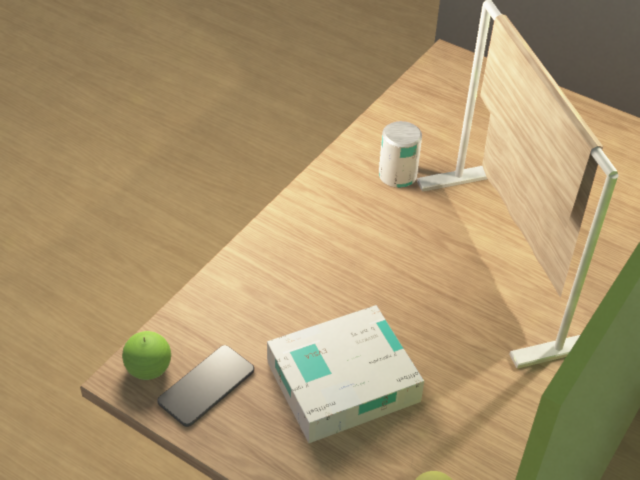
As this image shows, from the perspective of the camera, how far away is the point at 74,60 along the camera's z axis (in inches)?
128.15

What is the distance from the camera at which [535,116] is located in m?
1.577

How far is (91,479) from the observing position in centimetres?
221.8

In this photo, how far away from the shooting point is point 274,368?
5.336 feet

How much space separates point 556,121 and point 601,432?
1.622ft

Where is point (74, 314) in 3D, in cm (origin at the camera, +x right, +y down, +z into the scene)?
(-60.9, 18.5, 253.5)

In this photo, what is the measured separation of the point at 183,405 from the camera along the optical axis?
5.217ft

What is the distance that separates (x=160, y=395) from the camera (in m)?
1.603

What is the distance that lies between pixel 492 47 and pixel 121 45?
6.254ft

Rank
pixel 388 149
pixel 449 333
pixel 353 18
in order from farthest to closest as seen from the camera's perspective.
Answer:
pixel 353 18 → pixel 388 149 → pixel 449 333

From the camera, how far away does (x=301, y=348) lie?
1.613 m

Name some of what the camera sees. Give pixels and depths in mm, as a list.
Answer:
- box (344, 373): 1582 mm
- phone (205, 385): 1617 mm

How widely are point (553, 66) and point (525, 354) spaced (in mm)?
762

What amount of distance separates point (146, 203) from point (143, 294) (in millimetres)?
331

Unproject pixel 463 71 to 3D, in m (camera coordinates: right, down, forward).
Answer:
(0.312, -0.366, 2.219)

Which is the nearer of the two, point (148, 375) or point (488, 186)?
point (148, 375)

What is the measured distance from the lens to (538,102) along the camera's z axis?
156.0 cm

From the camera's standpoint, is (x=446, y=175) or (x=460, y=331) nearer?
(x=460, y=331)
